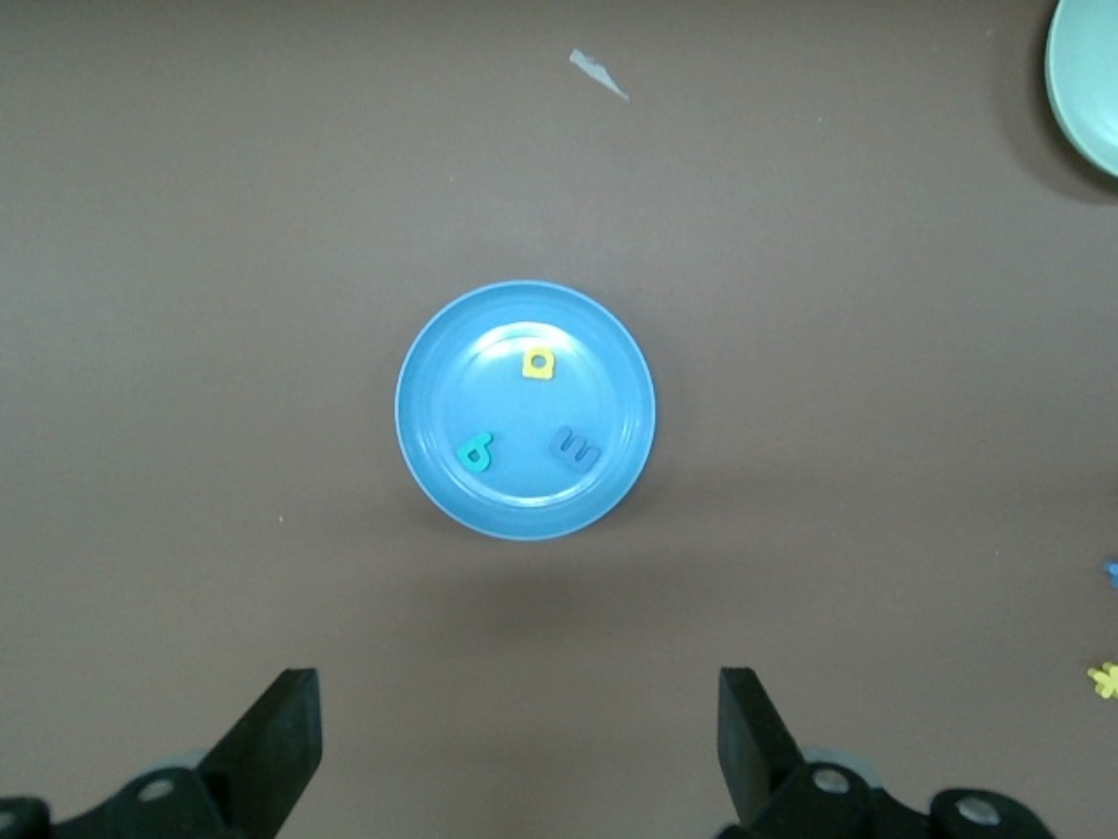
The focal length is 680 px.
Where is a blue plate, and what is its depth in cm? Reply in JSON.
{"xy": [526, 401], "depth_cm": 53.1}
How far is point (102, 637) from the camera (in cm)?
56.3
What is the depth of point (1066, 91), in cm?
49.7
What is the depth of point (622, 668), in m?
0.562
